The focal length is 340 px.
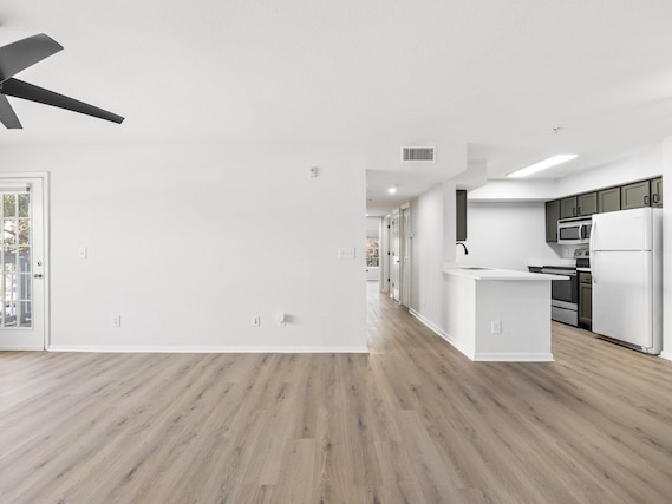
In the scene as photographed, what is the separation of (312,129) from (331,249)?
133 cm

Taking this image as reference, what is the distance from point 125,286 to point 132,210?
887 mm

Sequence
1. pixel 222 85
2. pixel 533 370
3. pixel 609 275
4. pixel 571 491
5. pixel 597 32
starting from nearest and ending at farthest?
pixel 571 491, pixel 597 32, pixel 222 85, pixel 533 370, pixel 609 275

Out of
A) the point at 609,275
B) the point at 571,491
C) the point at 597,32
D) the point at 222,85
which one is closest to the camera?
the point at 571,491

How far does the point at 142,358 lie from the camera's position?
11.9 ft

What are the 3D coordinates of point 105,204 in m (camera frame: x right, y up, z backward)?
(-2.70, 0.56, -3.89)

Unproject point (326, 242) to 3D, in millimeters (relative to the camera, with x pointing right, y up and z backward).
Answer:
(-112, 111, -3889)

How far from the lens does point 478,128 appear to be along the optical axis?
3.46 m

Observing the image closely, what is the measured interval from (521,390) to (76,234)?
493 centimetres

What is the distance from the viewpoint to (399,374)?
125 inches

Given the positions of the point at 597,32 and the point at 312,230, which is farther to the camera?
the point at 312,230

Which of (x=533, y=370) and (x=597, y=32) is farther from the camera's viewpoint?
(x=533, y=370)

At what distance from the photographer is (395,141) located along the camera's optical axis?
12.5 feet

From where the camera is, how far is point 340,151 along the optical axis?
388cm

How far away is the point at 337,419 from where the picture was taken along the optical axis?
7.58 ft

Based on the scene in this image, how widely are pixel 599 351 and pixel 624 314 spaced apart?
604 millimetres

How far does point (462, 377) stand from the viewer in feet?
10.2

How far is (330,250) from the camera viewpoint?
389 centimetres

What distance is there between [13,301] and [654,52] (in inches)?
253

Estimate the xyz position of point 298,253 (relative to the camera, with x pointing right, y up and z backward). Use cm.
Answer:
(-44, -1, -388)

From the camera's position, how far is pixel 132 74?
7.92 feet

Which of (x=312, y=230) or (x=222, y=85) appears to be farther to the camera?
(x=312, y=230)

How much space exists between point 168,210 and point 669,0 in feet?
14.2
